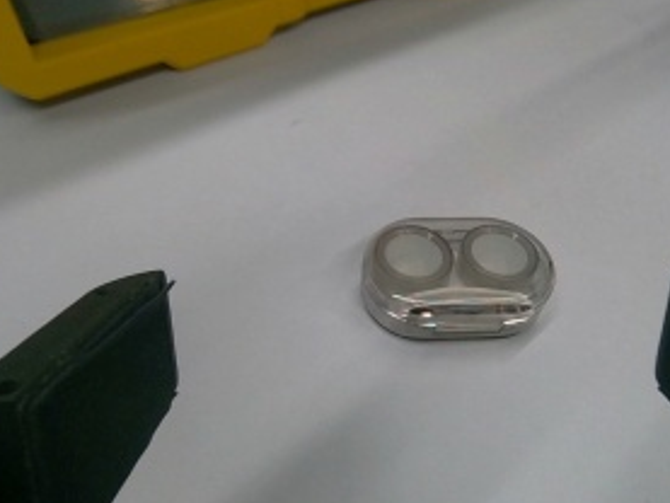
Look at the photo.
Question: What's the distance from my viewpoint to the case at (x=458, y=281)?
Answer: 16.8 centimeters

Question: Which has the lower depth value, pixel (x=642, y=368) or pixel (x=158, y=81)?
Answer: pixel (x=642, y=368)

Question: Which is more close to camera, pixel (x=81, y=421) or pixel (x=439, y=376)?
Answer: pixel (x=81, y=421)

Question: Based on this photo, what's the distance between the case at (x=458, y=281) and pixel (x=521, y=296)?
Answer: 2.1 centimeters

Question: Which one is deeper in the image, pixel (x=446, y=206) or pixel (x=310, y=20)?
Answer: pixel (x=310, y=20)

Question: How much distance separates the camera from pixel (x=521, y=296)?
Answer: 16.6 centimeters

